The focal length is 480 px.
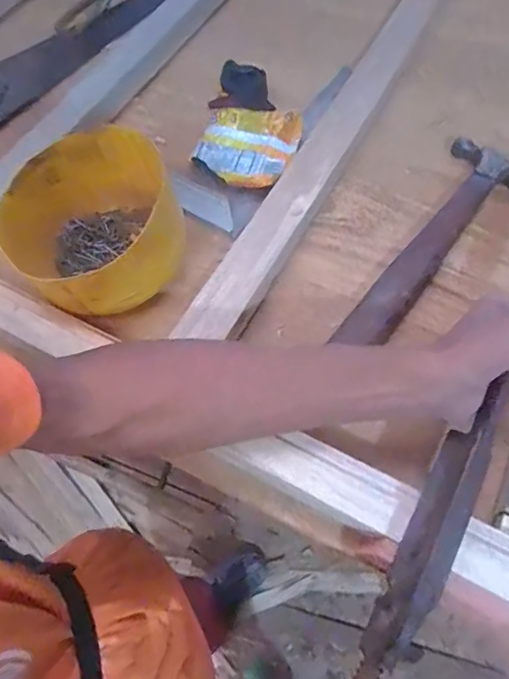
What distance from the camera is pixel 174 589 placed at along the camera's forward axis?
0.524m

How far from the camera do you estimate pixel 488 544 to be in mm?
332

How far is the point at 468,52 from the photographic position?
0.586 metres

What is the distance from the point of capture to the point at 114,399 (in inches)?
12.37

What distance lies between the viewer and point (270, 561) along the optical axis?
1354 millimetres

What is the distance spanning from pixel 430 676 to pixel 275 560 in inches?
17.54

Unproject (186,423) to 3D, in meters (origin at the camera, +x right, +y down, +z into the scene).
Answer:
(-0.045, 0.055, 0.328)

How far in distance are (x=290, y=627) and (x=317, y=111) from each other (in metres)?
1.241

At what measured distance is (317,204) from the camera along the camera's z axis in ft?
1.677

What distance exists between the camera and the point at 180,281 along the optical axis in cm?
49.0

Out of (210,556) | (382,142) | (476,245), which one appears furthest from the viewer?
(210,556)

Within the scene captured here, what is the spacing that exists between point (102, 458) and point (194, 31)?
1.202 meters

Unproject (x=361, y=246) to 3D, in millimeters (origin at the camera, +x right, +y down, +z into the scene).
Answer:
(112, -97, 490)

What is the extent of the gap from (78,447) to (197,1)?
0.621 meters

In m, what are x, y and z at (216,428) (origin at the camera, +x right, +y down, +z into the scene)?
(-0.026, 0.059, 0.332)

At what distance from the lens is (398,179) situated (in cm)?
51.2

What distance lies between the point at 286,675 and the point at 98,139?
129.2cm

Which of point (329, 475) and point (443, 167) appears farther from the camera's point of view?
point (443, 167)

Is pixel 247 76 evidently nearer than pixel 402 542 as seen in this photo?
No

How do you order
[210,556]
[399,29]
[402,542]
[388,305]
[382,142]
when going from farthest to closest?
[210,556] → [399,29] → [382,142] → [388,305] → [402,542]

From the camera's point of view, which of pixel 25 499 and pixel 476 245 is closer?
pixel 476 245

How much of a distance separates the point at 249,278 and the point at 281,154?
17.6 centimetres

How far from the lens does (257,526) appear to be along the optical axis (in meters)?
1.385
